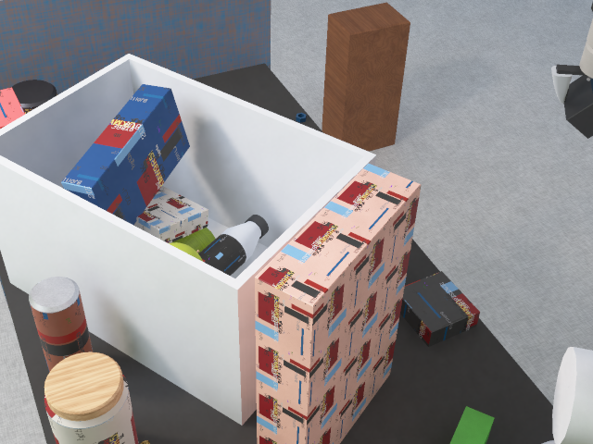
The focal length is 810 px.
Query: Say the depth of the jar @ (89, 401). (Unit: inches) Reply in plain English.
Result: Depth: 29.8 in.
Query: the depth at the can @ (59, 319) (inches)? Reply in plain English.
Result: The can @ (59, 319) sits about 33.8 in away.
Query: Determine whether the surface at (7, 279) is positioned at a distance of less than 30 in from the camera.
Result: No.
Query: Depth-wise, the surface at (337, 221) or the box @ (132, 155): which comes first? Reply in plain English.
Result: The surface at (337, 221) is closest.
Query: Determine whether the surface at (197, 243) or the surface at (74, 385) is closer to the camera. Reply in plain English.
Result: Pretty sure it's the surface at (74, 385).
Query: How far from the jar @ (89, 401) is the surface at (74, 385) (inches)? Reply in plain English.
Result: Around 1.0 in.
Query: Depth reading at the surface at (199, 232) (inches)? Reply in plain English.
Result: Its depth is about 40.1 in.
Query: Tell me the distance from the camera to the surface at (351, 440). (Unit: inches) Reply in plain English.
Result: 35.1 in from the camera.
